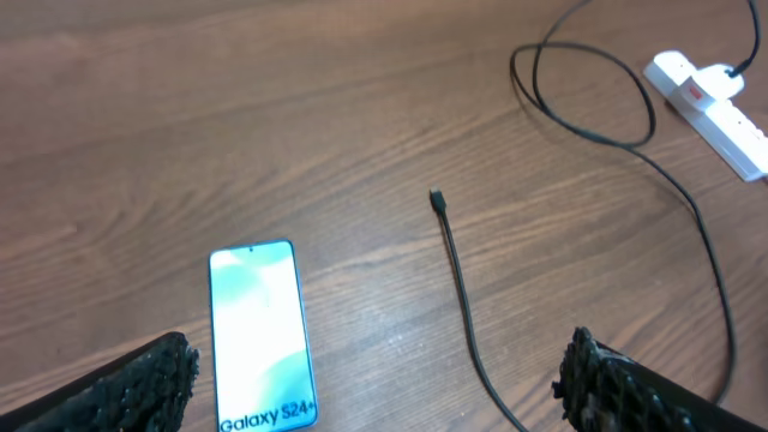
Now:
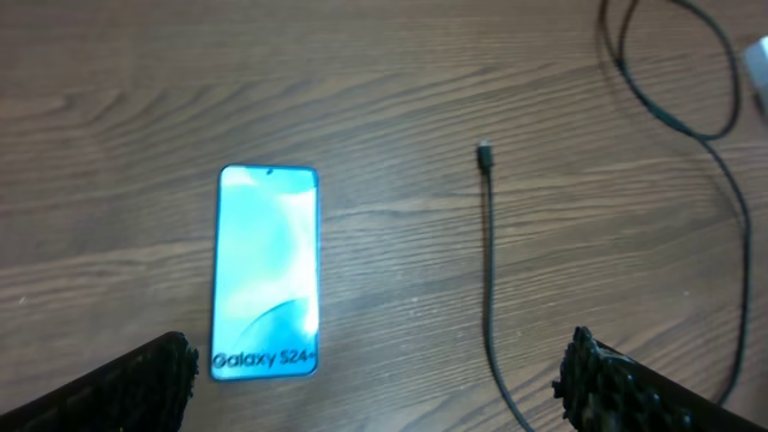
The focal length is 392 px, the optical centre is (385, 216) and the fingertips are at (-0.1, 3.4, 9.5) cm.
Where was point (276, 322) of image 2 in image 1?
[274, 381]
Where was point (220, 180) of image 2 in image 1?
[209, 265]
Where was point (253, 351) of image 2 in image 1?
[256, 411]
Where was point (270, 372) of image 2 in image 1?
[275, 428]
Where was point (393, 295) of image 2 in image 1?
[379, 337]
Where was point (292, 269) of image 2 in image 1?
[281, 331]
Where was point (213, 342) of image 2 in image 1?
[218, 411]
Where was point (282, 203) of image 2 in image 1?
[265, 274]
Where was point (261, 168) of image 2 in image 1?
[243, 248]
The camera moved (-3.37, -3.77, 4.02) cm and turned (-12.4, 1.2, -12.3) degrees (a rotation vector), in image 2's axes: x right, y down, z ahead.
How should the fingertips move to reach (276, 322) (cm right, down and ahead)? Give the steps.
Same point in image 1: (274, 381)
Lens distortion: small
Corrected for the turn = (274, 381) rotated by (12.4, -1.2, 12.3) degrees = (249, 263)
Disparity in y = 263 − 322 = -59 px
Pixels from centre = 263 − 216 = 47 px
Depth = (focal length × move down − pixels from centre × move ahead) ÷ disparity = (392 × (-3.77) − 47 × 4.02) ÷ (-59) = (-1477.84 − 188.94) ÷ (-59) = -1666.78 ÷ (-59) = 28.3 cm
Right of the camera = (x − centre x) × depth ÷ focal length = (276 − 385) × 28.3 ÷ 392 = -7.9 cm
Down from the camera = (y − centre y) × depth ÷ focal length = (322 − 216) × 28.3 ÷ 392 = 7.7 cm
From the fingertips = (right, down, depth) − fingertips = (-7.9, 7.7, 28.3) − (-0.1, 3.4, 9.5) = (-7.8, 4.3, 18.8) cm
Would the fingertips close on that exact spot? no
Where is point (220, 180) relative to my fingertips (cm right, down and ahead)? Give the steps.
Same point in image 1: (209, 265)
Lens distortion: small
Corrected for the turn = (209, 265) rotated by (12.4, -1.2, 12.3) degrees = (200, 140)
Disparity in y = 140 − 180 = -40 px
Pixels from centre = 140 − 216 = -76 px
Depth = (focal length × move down − pixels from centre × move ahead) ÷ disparity = (392 × (-3.77) − (-76) × 4.02) ÷ (-40) = (-1477.84 − (-305.52)) ÷ (-40) = -1172.32 ÷ (-40) = 29.3 cm
Right of the camera = (x − centre x) × depth ÷ focal length = (220 − 385) × 29.3 ÷ 392 = -12.3 cm
Down from the camera = (y − centre y) × depth ÷ focal length = (180 − 216) × 29.3 ÷ 392 = -2.7 cm
From the fingertips = (right, down, depth) − fingertips = (-12.3, -2.7, 29.3) − (-0.1, 3.4, 9.5) = (-12.2, -6.1, 19.8) cm
Would the fingertips close on that exact spot? no
